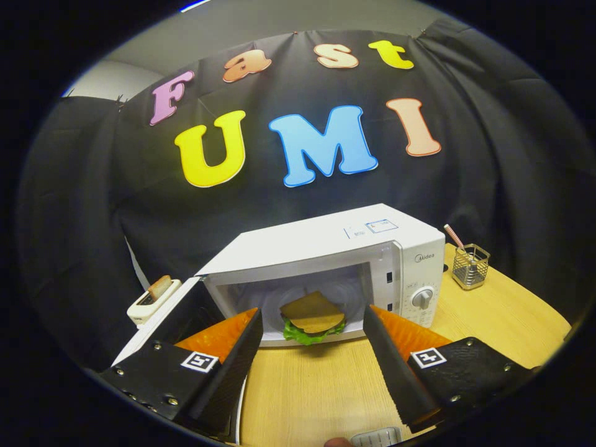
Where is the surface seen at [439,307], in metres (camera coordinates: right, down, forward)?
(0.318, 0.218, 0.342)

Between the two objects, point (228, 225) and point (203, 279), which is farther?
point (228, 225)

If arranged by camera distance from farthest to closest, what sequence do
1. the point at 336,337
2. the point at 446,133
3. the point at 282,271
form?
the point at 446,133 → the point at 336,337 → the point at 282,271

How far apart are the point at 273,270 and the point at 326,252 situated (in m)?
0.080

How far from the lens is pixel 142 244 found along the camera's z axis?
2.511 feet

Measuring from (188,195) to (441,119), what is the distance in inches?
41.64

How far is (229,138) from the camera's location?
26.43 inches

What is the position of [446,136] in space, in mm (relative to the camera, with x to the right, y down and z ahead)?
(558, -396, 560)

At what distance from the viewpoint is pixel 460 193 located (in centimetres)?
59.0

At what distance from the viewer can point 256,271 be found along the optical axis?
0.907 feet

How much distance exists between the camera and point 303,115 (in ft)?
2.060

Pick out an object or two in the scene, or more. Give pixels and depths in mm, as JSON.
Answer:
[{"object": "sandwich", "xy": [313, 318], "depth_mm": 327}, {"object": "microwave", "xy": [345, 261], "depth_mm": 271}, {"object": "door", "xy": [171, 317], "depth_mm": 184}]

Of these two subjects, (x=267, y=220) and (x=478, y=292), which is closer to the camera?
(x=478, y=292)

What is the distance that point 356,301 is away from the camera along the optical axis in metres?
0.385

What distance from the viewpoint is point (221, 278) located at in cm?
28.4

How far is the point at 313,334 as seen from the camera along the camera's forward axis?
0.305m

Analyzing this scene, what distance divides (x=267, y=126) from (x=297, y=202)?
339 mm

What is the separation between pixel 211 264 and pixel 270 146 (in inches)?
20.58
